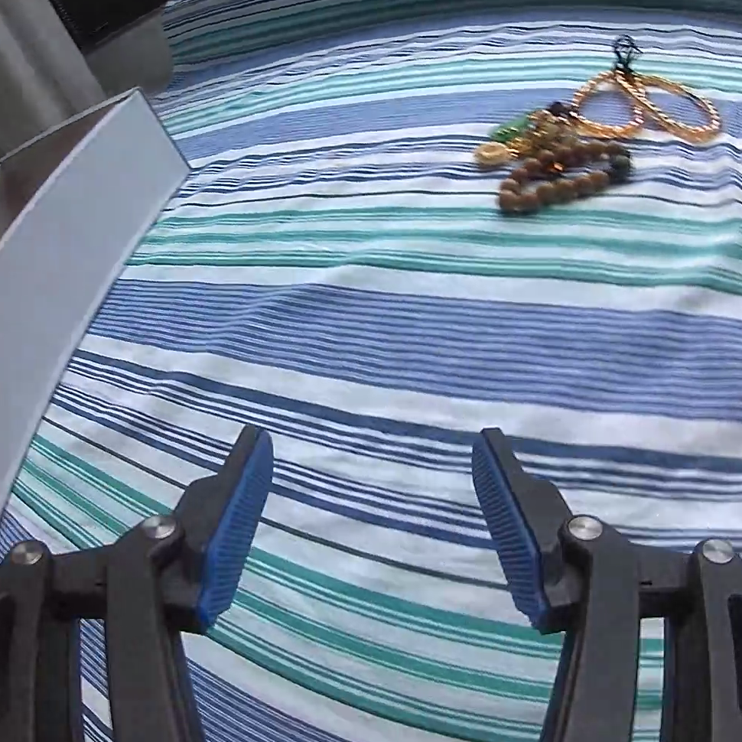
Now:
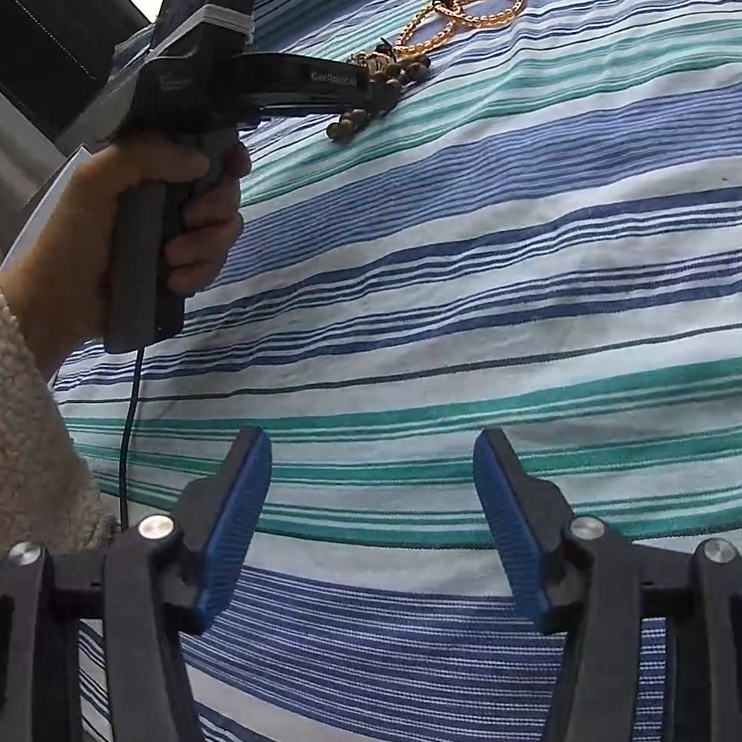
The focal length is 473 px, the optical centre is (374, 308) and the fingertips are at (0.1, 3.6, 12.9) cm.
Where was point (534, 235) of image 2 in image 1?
out of view
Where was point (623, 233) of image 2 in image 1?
out of view
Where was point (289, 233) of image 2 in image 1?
[448, 343]
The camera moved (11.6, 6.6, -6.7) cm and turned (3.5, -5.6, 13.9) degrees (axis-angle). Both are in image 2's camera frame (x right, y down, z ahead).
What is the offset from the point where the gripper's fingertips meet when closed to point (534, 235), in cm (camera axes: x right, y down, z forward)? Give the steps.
Same point in image 1: out of view, so can't triangulate
Depth by eye ≈ 19.0 cm
Right of the camera ≈ 6.7 cm
Down from the camera ≈ -3.1 cm
From the fingertips = (right, down, depth) - fingertips = (6.7, -3.1, 19.0) - (0.1, 3.6, 12.9) = (6.6, -6.7, 6.1) cm
Between the fingers? no
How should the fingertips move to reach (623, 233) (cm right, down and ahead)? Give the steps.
Same point in image 1: out of view, so can't triangulate
Depth by eye ≈ 16.3 cm
Right of the camera ≈ 9.6 cm
Down from the camera ≈ -2.9 cm
From the fingertips = (right, down, depth) - fingertips = (9.6, -2.9, 16.3) - (0.1, 3.6, 12.9) = (9.5, -6.5, 3.4) cm
Between the fingers? no
